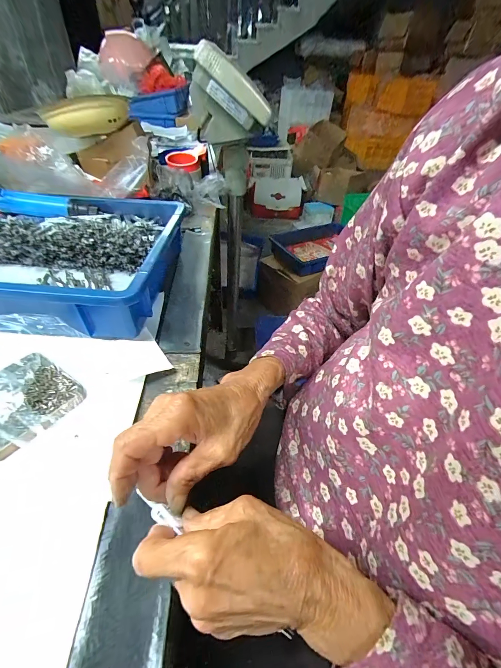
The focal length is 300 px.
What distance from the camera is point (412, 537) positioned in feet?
0.527

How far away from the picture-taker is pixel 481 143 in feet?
0.529

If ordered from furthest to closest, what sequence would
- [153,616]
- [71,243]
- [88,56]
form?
[88,56]
[71,243]
[153,616]

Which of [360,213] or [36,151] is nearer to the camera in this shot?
[360,213]

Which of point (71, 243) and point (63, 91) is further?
point (63, 91)

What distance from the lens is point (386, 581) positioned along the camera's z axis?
0.570ft

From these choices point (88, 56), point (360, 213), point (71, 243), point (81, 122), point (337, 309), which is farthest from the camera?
point (88, 56)

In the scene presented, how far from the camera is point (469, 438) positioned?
14.4 centimetres

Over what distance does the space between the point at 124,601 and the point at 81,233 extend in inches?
18.43

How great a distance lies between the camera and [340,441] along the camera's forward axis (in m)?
0.220

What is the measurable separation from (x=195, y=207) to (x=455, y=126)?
2.221 feet

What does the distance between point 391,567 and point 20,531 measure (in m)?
0.282

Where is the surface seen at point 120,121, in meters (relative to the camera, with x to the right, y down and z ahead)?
(-0.320, -0.520, 0.769)

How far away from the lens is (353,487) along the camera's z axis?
0.218 m

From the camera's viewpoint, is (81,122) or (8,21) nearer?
(81,122)

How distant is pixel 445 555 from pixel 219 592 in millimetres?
114

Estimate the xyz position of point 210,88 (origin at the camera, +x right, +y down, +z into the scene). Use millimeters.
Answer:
(-74, -446, 577)

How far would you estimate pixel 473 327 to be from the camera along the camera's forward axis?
15.4 centimetres

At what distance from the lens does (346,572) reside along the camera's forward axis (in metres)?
0.155

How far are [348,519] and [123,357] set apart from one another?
0.275 meters

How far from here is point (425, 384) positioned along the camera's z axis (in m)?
0.178

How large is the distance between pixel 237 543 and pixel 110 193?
61.9 cm

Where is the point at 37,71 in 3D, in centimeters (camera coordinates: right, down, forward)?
(-106.4, -129.8, 156.3)
